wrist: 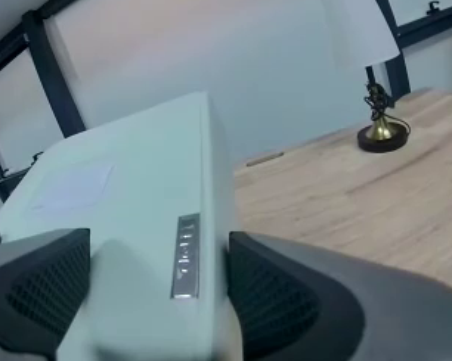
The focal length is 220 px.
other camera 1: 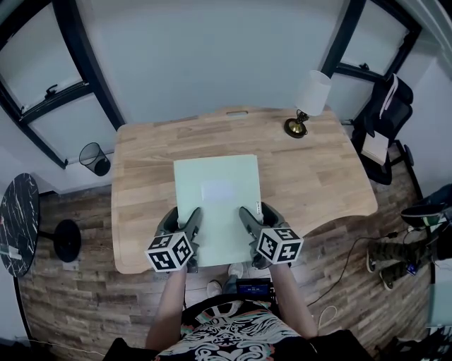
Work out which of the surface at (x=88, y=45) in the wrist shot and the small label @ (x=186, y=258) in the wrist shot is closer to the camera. The small label @ (x=186, y=258) in the wrist shot.
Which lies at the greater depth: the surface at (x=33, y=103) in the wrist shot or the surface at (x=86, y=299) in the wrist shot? The surface at (x=33, y=103) in the wrist shot.
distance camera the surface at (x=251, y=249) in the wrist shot 8.4 cm.
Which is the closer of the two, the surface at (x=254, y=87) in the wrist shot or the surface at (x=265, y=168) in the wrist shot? The surface at (x=265, y=168) in the wrist shot.
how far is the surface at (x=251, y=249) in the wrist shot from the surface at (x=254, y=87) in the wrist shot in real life 98.5 cm.
